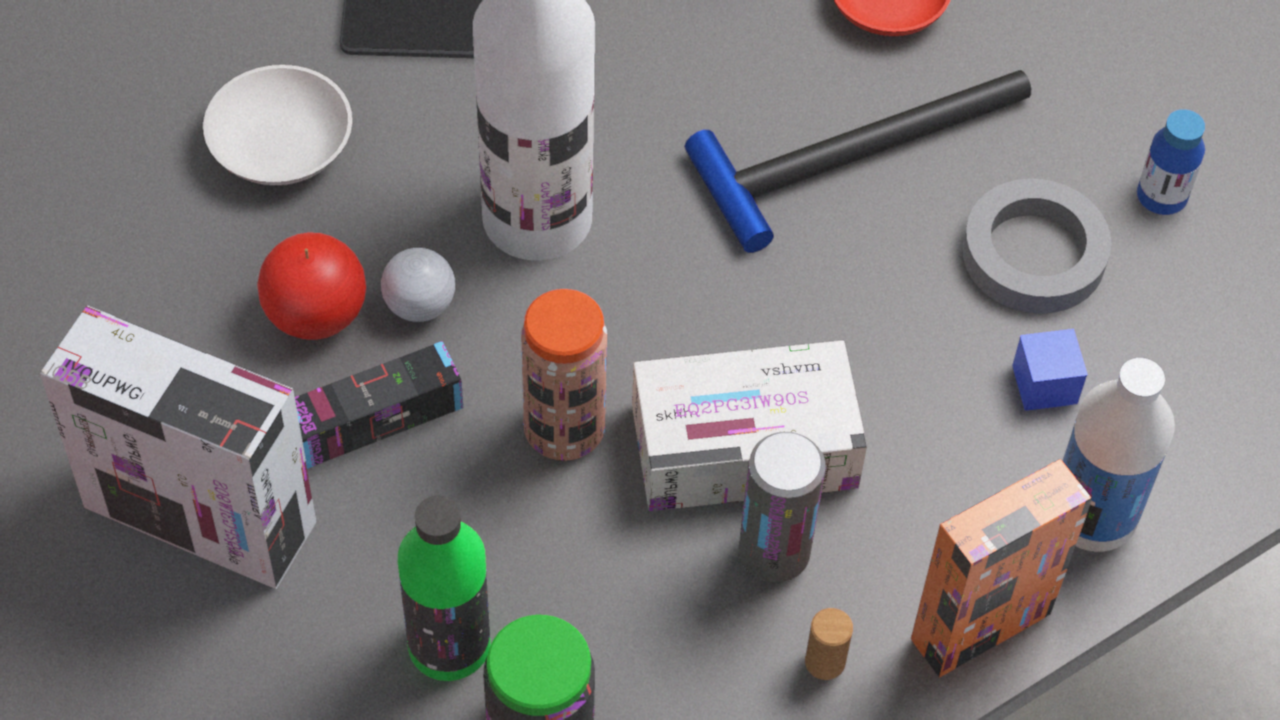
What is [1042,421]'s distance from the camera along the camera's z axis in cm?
190.2

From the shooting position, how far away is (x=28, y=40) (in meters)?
2.081

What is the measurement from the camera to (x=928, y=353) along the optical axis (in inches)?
76.10

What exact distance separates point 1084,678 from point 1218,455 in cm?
83.8

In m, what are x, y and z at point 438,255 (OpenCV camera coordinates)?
(-0.155, -0.080, 1.916)

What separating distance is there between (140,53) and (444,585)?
64.9 cm

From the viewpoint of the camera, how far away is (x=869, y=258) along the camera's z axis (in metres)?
1.980

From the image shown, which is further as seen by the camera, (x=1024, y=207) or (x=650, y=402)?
(x=1024, y=207)

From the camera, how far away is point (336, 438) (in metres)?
1.848

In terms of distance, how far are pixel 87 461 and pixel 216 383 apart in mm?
148

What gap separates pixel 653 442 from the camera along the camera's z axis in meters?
1.812

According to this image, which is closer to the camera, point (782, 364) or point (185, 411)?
point (185, 411)

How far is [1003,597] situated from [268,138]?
718 millimetres

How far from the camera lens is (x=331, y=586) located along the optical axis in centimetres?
181.1

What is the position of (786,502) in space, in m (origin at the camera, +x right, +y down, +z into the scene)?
(0.101, 0.098, 1.717)

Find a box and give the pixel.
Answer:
(998,567)

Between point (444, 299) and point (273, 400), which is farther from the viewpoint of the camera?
point (444, 299)

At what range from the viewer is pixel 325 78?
202.7cm
